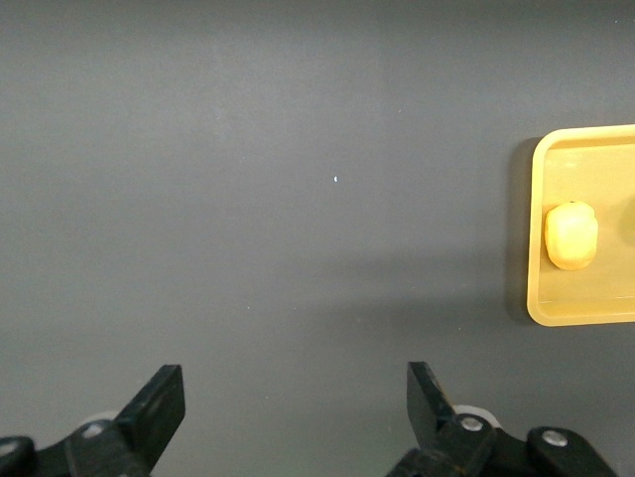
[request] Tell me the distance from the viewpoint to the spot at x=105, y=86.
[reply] 19.7 inches, roughly.
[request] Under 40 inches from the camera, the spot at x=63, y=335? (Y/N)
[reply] Y
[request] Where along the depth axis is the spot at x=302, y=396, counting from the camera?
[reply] The camera is 22.3 inches from the spot at x=302, y=396.
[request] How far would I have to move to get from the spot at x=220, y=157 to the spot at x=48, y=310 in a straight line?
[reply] I get 13.2 inches.
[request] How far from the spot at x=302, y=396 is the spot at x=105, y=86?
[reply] roughly 19.8 inches
